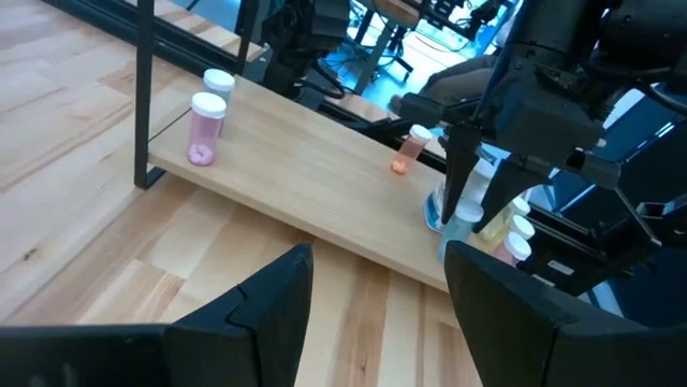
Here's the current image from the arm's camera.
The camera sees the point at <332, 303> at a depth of 321 millimetres.
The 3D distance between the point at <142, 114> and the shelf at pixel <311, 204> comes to 159 millimetres.
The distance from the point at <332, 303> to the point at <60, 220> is 232 millimetres.
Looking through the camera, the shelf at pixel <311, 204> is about 335 millimetres away.
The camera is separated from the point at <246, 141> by 361 millimetres.
